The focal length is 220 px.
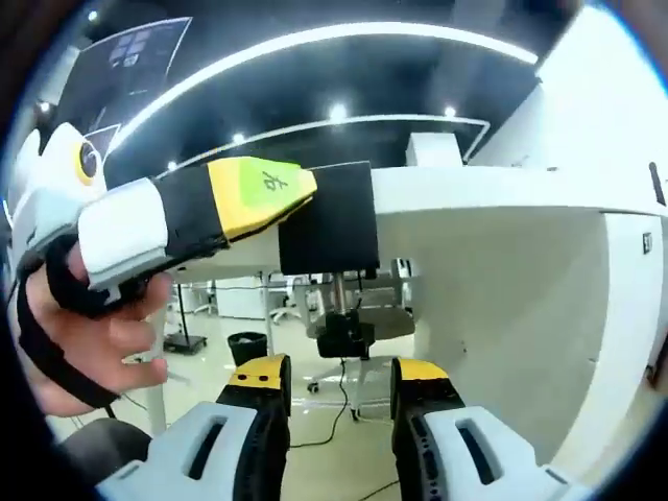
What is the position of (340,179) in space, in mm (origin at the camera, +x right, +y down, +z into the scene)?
(-1, -35, 105)

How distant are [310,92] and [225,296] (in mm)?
2734

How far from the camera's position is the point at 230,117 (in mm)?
2447

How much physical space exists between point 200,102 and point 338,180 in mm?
3291

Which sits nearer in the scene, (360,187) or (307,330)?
(360,187)

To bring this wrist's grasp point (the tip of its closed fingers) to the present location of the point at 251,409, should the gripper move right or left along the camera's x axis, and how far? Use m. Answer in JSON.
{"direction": "left", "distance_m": 0.042}

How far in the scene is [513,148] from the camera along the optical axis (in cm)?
241.4

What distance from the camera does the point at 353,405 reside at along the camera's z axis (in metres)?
0.770

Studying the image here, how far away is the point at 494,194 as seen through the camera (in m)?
0.100

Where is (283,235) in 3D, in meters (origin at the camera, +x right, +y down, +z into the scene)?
(-0.030, -0.008, 0.108)

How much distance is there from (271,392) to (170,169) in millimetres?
4827

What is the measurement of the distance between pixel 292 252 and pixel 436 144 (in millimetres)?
4131

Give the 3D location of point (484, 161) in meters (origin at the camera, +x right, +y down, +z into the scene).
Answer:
(2.745, -1.735, 3.365)

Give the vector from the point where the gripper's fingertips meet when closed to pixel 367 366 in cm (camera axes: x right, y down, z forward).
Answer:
(11.7, 54.7, 89.6)

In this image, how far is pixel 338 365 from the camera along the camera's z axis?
1.198m

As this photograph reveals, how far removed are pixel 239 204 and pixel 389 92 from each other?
333.7 cm

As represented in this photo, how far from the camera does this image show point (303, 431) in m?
0.647

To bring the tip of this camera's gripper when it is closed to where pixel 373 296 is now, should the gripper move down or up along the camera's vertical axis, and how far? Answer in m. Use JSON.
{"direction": "down", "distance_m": 0.177}

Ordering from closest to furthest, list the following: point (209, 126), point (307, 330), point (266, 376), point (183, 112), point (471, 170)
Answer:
point (266, 376)
point (471, 170)
point (307, 330)
point (183, 112)
point (209, 126)

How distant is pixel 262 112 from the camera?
99.75 inches

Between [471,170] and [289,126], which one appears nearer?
[471,170]

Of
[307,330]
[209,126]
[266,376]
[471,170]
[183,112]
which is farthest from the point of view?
[209,126]

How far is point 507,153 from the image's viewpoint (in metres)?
2.584

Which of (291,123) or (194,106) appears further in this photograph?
(291,123)

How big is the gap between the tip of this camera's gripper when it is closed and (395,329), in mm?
782

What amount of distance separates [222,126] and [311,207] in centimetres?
358.7

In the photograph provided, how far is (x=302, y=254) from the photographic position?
107mm
